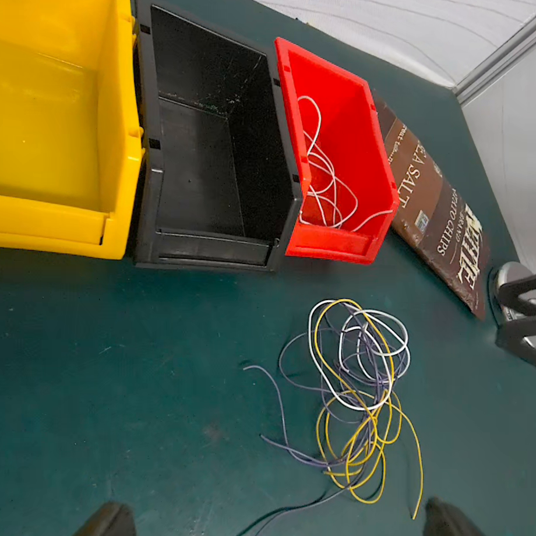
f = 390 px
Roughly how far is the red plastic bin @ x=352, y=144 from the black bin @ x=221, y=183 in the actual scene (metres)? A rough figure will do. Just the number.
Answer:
0.16
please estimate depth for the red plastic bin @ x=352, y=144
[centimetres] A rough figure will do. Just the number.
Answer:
43
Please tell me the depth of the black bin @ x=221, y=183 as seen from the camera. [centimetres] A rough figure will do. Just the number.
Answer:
36
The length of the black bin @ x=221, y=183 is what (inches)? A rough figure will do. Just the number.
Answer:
7
